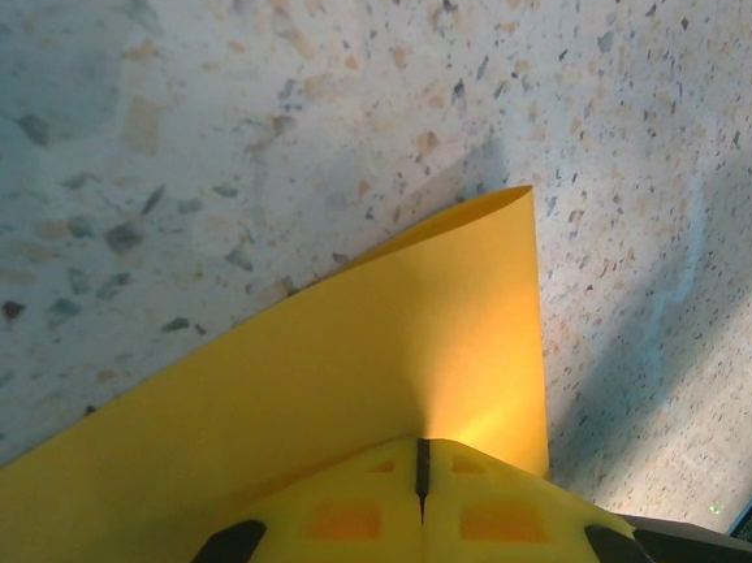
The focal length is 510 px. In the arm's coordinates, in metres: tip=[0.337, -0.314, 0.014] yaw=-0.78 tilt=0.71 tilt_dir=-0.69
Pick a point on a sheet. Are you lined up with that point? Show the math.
Sheet: at (390, 347)
Going straight down, the gripper lands at: (414, 459)
Gap right in the image ≈ -0.006 m
Gap up in the image ≈ 0.028 m
Image right, in the arm's axes = (cos(yaw), sin(yaw)) = (cos(-0.78), sin(-0.78)) = (0.711, -0.703)
Image up, in the arm's axes = (-sin(yaw), cos(yaw)) = (0.703, 0.711)
Move = gap right * image right + gap up * image up = -0.006 * (0.711, -0.703) + 0.028 * (0.703, 0.711) = (0.015, 0.024) m
Target = tip + move = (0.337, -0.314) + (0.015, 0.024) = (0.352, -0.290) m
Distance to move = sqrt(0.015^2 + 0.024^2) = 0.028 m
Lined up (within 0.02 m)? 0.028 >= 0.02, so no
